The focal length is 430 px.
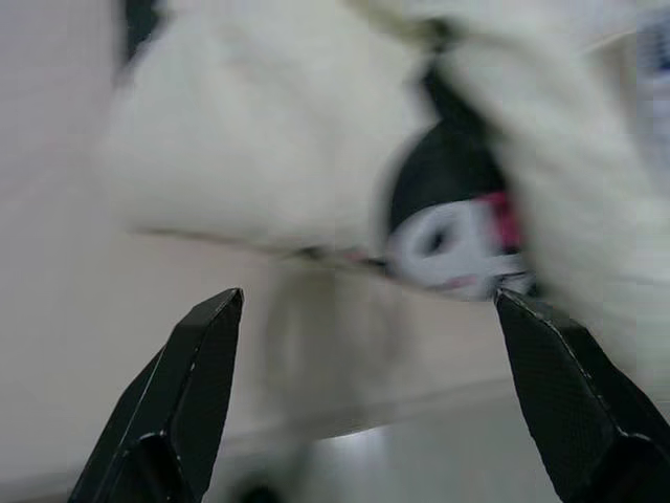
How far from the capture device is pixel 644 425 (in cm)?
6.6

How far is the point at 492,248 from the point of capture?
22.5cm

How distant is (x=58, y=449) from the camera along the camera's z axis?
241mm

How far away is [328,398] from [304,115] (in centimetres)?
16.4

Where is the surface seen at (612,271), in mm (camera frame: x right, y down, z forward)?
(128, 11, 192)

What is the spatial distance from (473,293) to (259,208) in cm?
13.1

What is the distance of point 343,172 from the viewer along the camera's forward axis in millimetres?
206

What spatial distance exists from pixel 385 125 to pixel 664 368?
0.183 m

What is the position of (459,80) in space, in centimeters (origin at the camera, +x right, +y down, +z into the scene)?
(5.8, -7.7, 19.4)

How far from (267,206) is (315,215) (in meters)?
0.027

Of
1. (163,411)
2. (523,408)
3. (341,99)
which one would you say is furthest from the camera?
(341,99)

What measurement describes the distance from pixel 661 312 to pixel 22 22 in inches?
19.46

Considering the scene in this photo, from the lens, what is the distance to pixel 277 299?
0.272m

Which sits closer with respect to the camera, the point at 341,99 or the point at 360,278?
the point at 341,99

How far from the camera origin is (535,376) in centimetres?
9.2

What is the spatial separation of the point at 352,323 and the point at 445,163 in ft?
0.385

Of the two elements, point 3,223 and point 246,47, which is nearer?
point 246,47

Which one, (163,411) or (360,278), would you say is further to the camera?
(360,278)

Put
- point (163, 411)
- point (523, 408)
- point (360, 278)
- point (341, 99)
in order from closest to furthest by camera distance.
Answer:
point (163, 411), point (523, 408), point (341, 99), point (360, 278)

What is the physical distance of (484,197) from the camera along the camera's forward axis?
210 mm

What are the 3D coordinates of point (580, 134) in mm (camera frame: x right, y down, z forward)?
(103, -47, 175)

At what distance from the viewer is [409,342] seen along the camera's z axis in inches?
10.43

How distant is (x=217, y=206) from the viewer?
0.238 meters
